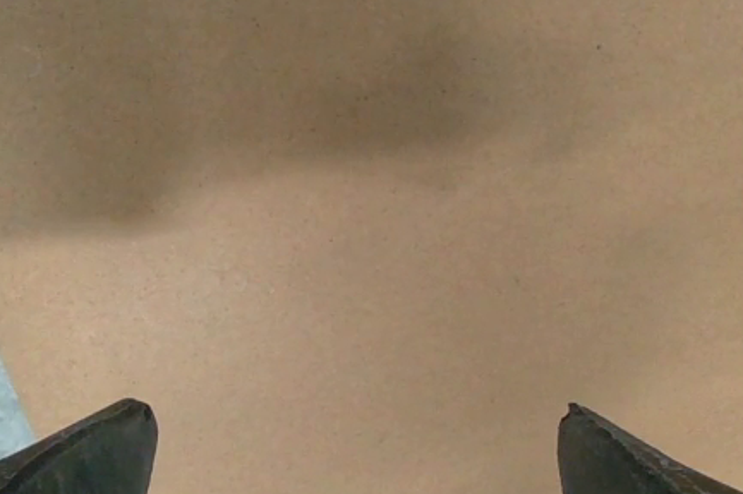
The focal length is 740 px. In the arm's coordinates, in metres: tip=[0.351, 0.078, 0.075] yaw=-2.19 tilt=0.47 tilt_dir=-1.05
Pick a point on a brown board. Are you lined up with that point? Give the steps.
Brown board: at (402, 177)
Going straight down, the gripper lands at: (313, 290)
Error right in the image ≈ 0.024 m
Error up in the image ≈ 0.030 m
Image right, in the arm's axes = (cos(yaw), sin(yaw)) = (cos(-2.19), sin(-2.19)) = (-0.580, -0.814)
Image up, in the arm's axes = (-sin(yaw), cos(yaw)) = (0.814, -0.580)
Move = error right × image right + error up × image up = 0.024 × (-0.580, -0.814) + 0.030 × (0.814, -0.580) = (0.010, -0.037) m
Goal = tip + move = (0.351, 0.078) + (0.010, -0.037) = (0.361, 0.041) m
Length of the move = √(0.010² + (-0.037)²) = 0.038 m
Lined up (within 0.02 m)? 0.038 ≥ 0.02, so no
